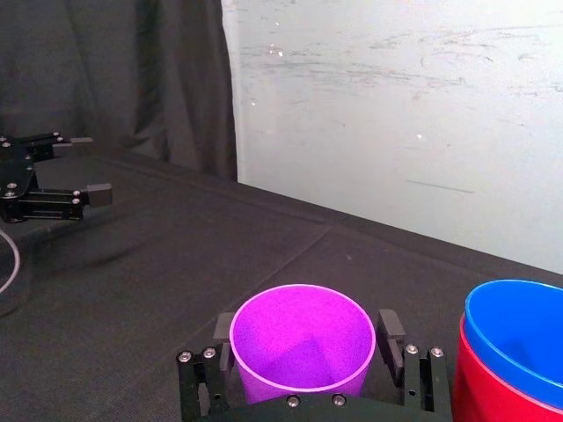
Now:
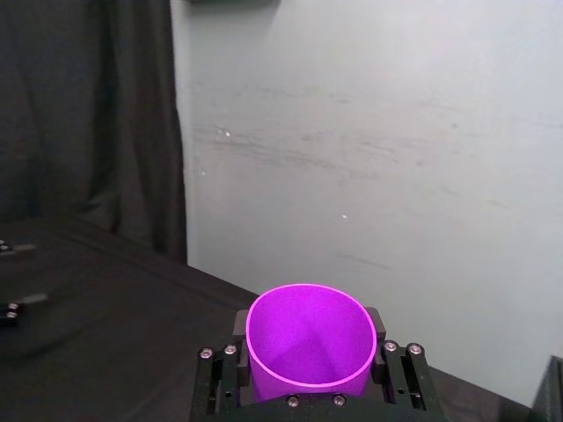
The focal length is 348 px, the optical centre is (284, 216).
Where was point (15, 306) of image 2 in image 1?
[79, 193]
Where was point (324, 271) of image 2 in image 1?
[392, 202]
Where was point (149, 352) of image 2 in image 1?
[223, 261]
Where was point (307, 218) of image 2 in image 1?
[373, 143]
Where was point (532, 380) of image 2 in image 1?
out of view
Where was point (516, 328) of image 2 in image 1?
out of view
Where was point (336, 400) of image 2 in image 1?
on the gripper
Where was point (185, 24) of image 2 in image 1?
out of view
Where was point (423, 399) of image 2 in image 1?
on the gripper
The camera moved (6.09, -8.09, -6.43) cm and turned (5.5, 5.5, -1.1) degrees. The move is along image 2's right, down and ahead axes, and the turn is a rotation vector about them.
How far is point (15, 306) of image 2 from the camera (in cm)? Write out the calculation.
In image 1: (79, 193)
Lens distortion: small
With the camera's turn undone = (79, 193) rotated by (-5.5, -5.5, 1.1) degrees = (32, 222)
Shift in y = 222 - 306 = -84 px
Pixels from centre = 222 - 216 = 6 px
Depth = (focal length * move down - pixels from centre * move ahead) / shift = (348 * (-8.09) - 6 * (-6.43)) / (-84) = (-2815.32 - (-38.58)) / (-84) = -2776.74 / (-84) = 33.1 cm
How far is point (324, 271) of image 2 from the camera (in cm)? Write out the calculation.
In image 1: (392, 202)
Lens distortion: small
With the camera's turn undone = (392, 202) rotated by (-5.5, -5.5, 1.1) degrees = (356, 237)
Shift in y = 237 - 271 = -34 px
Pixels from centre = 237 - 216 = 21 px
Depth = (focal length * move down - pixels from centre * move ahead) / shift = (348 * (-8.09) - 21 * (-6.43)) / (-34) = (-2815.32 - (-135.03)) / (-34) = -2680.29 / (-34) = 78.8 cm
